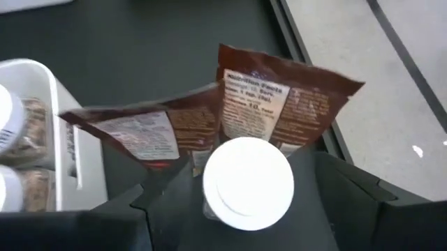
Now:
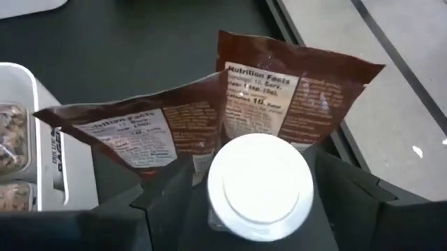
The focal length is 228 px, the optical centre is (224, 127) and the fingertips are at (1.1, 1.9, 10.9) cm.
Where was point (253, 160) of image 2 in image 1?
[243, 162]
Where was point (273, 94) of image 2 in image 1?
[267, 100]
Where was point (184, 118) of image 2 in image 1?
[186, 119]
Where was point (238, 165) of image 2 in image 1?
[230, 167]
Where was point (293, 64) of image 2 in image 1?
[285, 76]
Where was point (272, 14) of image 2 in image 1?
[274, 12]
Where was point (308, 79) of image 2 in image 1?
[298, 89]
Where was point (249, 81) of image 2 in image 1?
[246, 88]
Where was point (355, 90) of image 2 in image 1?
[341, 101]
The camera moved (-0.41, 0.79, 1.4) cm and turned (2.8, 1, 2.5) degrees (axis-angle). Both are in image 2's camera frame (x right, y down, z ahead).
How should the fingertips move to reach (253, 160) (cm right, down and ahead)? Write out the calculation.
In image 1: (243, 162)
Lens distortion: small
Without the rotation = (243, 162) rotated by (-2.8, -1, -2.5) degrees = (241, 173)
Shift in y = 173 - 160 = 13 px
Pixels from centre = 173 - 127 = 46 px
Depth = (focal length · move down - pixels from centre · move ahead) / shift = (228 · 0.79 - 46 · 1.4) / 13 = (180.12 - 64.4) / 13 = 115.72 / 13 = 8.9 cm
Right of the camera = (x - centre x) · depth / focal length = (253 - 224) · 8.9 / 228 = 1.1 cm
Down from the camera = (y - centre y) · depth / focal length = (160 - 127) · 8.9 / 228 = 1.3 cm
From the fingertips = (right, down, depth) - fingertips = (1.1, 1.3, 8.9) - (1.1, 1.9, 10.9) = (0.0, -0.6, -2.0) cm
Between the fingers? maybe
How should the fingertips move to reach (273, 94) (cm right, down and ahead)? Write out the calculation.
In image 1: (267, 100)
Lens distortion: small
Without the rotation = (267, 100) rotated by (-2.8, -1, -2.5) degrees = (262, 110)
Shift in y = 110 - 94 = 16 px
Pixels from centre = 110 - 127 = -17 px
Depth = (focal length · move down - pixels from centre · move ahead) / shift = (228 · 0.79 - (-17) · 1.4) / 16 = (180.12 - (-23.8)) / 16 = 203.92 / 16 = 12.7 cm
Right of the camera = (x - centre x) · depth / focal length = (273 - 224) · 12.7 / 228 = 2.7 cm
Down from the camera = (y - centre y) · depth / focal length = (94 - 127) · 12.7 / 228 = -1.8 cm
From the fingertips = (right, down, depth) - fingertips = (2.7, -1.8, 12.7) - (1.1, 1.9, 10.9) = (1.6, -3.7, 1.8) cm
Between the fingers? no
